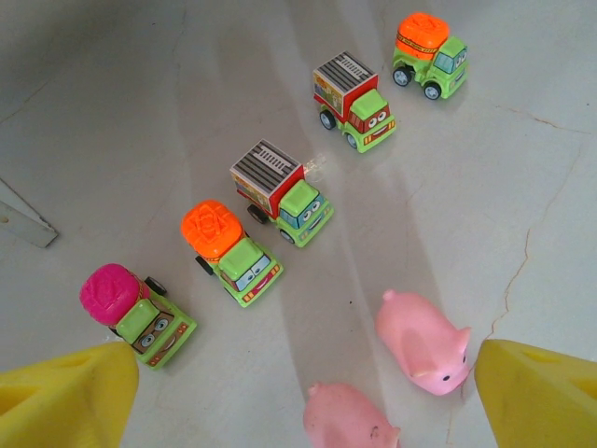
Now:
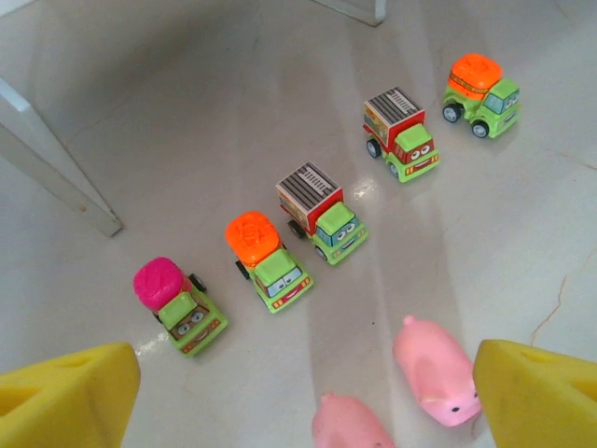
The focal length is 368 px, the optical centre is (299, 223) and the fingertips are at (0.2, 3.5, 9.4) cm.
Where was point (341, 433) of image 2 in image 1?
[336, 423]
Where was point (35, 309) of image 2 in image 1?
out of view
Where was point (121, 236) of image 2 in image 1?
[58, 245]
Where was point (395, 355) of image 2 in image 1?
[378, 332]
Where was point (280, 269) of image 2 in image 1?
[247, 259]
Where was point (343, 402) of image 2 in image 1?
[334, 390]
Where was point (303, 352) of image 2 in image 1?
[282, 343]
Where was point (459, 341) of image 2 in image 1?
[439, 308]
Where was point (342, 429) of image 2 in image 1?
[337, 419]
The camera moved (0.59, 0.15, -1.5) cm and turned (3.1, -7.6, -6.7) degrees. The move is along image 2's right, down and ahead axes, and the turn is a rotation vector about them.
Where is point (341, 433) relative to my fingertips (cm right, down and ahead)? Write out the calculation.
Same point in image 1: (336, 423)
Lens distortion: small
With the camera's turn undone = (336, 423) rotated by (-3.1, 7.6, 6.7) degrees = (362, 460)
Shift in y = 460 - 433 = 27 px
Pixels from centre = 460 - 223 = 237 px
Depth = (focal length · move down - pixels from centre · move ahead) / shift = (368 · 0.15 - 237 · (-1.5)) / 27 = (55.2 - (-355.5)) / 27 = 410.7 / 27 = 15.2 cm
Right of the camera = (x - centre x) · depth / focal length = (341 - 299) · 15.2 / 368 = 1.7 cm
Down from the camera = (y - centre y) · depth / focal length = (433 - 223) · 15.2 / 368 = 8.7 cm
From the fingertips = (right, down, depth) - fingertips = (1.7, 8.7, 15.2) - (0.2, 3.5, 9.4) = (1.5, 5.2, 5.8) cm
Between the fingers? no
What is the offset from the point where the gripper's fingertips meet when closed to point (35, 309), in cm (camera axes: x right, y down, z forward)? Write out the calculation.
Same point in image 1: out of view, so can't triangulate
Depth by eye ≈ 23.7 cm
Right of the camera ≈ -17.2 cm
Down from the camera ≈ 5.6 cm
From the fingertips = (right, down, depth) - fingertips = (-17.2, 5.6, 23.7) - (0.2, 3.5, 9.4) = (-17.4, 2.1, 14.3) cm
Between the fingers? no
